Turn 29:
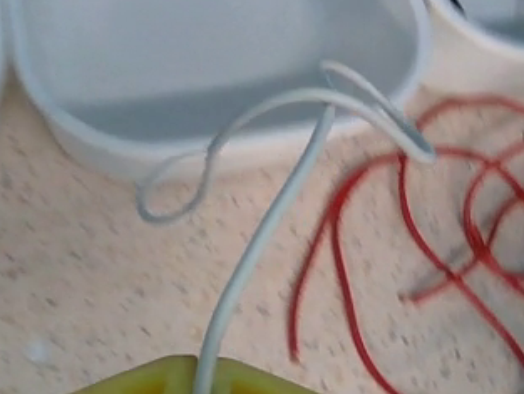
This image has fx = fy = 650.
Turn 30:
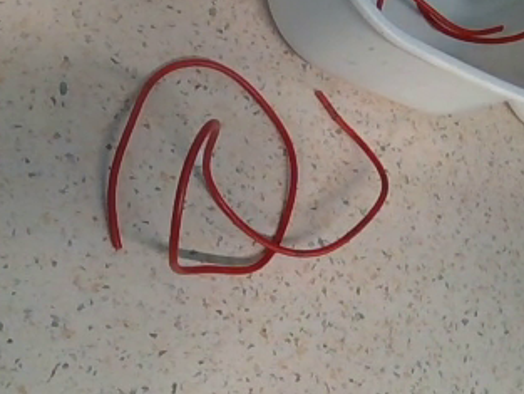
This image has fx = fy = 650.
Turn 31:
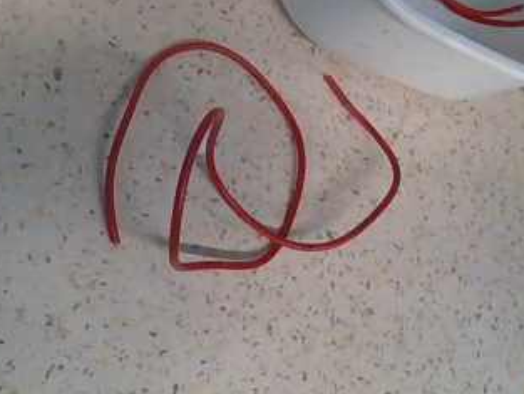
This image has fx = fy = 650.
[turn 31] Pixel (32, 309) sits 22cm from the camera.
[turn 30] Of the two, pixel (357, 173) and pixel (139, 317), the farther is pixel (357, 173).
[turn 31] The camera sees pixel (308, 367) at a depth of 28cm.
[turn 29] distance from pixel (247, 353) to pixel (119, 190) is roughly 9cm
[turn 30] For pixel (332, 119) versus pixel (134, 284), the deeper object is pixel (332, 119).
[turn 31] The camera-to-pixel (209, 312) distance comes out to 26cm.
